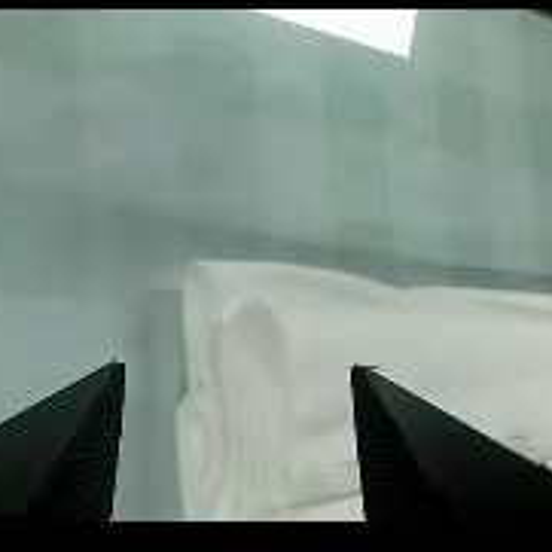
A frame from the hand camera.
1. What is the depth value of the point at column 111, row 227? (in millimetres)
262 millimetres
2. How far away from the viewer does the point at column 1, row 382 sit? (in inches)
9 inches
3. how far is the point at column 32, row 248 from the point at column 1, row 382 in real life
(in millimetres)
46 millimetres
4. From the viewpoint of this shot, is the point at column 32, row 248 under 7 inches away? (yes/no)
no
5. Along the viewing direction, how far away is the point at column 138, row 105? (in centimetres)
27 centimetres
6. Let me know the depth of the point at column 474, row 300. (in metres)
0.37 metres
